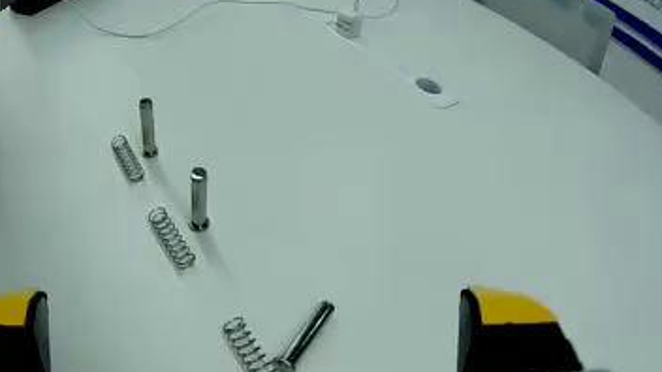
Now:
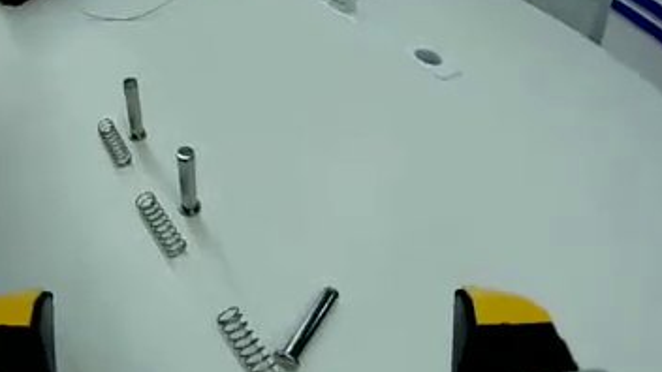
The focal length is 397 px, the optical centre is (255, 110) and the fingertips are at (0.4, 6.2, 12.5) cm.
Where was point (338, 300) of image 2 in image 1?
[333, 313]
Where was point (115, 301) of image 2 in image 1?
[125, 308]
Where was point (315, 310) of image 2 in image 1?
[311, 322]
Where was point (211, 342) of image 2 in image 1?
[216, 349]
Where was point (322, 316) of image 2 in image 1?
[318, 327]
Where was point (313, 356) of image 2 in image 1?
[308, 364]
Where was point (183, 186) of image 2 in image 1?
[194, 204]
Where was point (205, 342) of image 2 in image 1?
[210, 349]
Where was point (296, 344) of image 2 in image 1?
[292, 352]
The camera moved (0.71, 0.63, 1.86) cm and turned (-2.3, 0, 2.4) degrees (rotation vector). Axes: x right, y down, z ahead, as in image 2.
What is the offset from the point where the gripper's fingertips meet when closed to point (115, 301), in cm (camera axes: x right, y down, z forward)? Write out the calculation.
Match in image 1: (125, 308)
Lens distortion: too large to triangulate
Depth by eye ≈ 22.0 cm
Right of the camera ≈ -8.8 cm
Down from the camera ≈ 12.2 cm
Offset = (right, down, depth) - fingertips = (-8.8, 12.2, 22.0) - (0.4, 6.2, 12.5) = (-9.2, 6.0, 9.5) cm
Between the fingers? no
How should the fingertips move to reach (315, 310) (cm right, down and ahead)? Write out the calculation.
Match in image 1: (311, 322)
Lens distortion: too large to triangulate
Depth by eye ≈ 22.0 cm
Right of the camera ≈ 3.7 cm
Down from the camera ≈ 12.4 cm
Offset = (right, down, depth) - fingertips = (3.7, 12.4, 22.0) - (0.4, 6.2, 12.5) = (3.3, 6.2, 9.5) cm
Between the fingers? no
